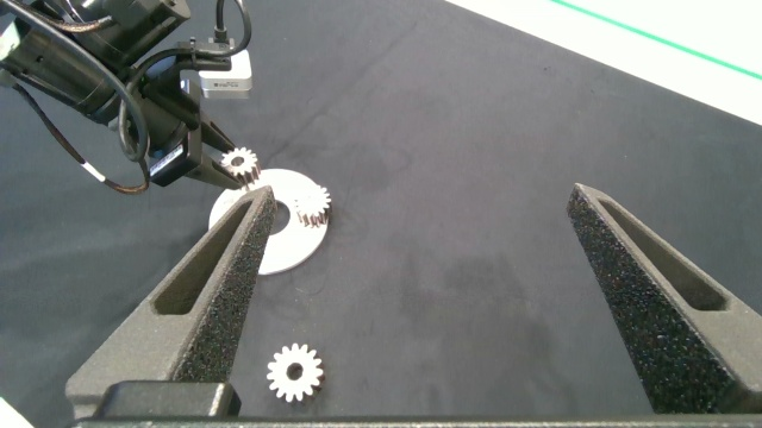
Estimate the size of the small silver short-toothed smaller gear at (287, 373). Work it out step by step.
Actual span ~ 4.9 cm
Opposite edges: (268, 378), (321, 367)
Apparent span = sqrt((321 - 268)**2 + (378 - 367)**2) = 54 px
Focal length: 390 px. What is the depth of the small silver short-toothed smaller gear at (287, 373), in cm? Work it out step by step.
Distance = focal length * actual span / apparent span = 390 * 4.9 / 54 = 35.4 cm
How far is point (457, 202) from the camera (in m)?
0.483
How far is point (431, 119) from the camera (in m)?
0.550
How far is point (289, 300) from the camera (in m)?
0.415
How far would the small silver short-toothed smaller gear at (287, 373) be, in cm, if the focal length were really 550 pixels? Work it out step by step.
Distance = focal length * actual span / apparent span = 550 * 4.9 / 54 = 49.9 cm
